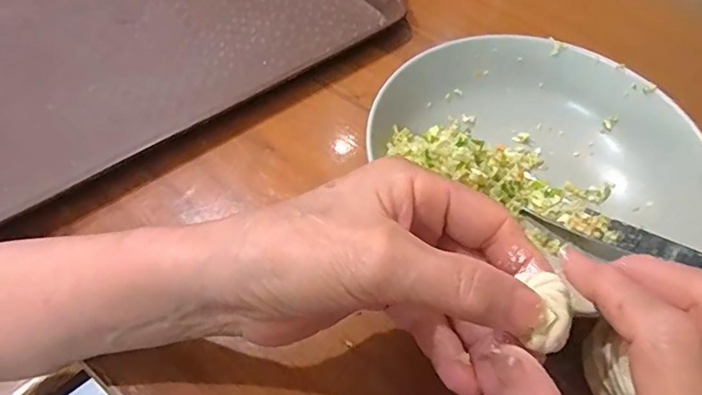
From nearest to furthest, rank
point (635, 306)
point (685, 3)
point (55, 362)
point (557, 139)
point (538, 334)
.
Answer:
point (635, 306) → point (538, 334) → point (55, 362) → point (557, 139) → point (685, 3)

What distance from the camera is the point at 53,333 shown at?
0.742 ft

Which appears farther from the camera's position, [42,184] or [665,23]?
[665,23]

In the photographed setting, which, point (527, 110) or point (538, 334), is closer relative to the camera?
point (538, 334)

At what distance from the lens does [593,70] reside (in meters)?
0.35

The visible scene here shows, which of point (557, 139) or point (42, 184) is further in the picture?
point (557, 139)

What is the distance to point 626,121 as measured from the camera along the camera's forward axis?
0.34m

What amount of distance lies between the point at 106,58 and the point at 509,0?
0.85 m

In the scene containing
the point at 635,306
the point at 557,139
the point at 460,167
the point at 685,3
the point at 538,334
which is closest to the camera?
the point at 635,306

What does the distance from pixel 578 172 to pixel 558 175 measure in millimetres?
14

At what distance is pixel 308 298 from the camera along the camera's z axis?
0.18m

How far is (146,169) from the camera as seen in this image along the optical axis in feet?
1.09

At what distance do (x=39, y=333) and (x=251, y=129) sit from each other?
189mm

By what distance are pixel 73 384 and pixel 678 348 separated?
43.6 cm

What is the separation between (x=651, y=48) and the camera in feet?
3.44

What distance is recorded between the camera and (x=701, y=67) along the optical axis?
1.03 meters

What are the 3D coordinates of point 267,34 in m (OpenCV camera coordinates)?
(-0.069, -0.135, 0.419)

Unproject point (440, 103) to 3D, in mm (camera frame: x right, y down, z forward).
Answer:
(63, -66, 356)

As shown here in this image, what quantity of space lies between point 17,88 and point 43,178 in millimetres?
107

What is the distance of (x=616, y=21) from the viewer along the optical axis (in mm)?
1048

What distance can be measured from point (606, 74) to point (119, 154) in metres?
0.32

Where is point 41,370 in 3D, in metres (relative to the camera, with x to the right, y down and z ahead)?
(-0.151, 0.084, 0.248)

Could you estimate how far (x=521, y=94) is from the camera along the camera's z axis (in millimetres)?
365
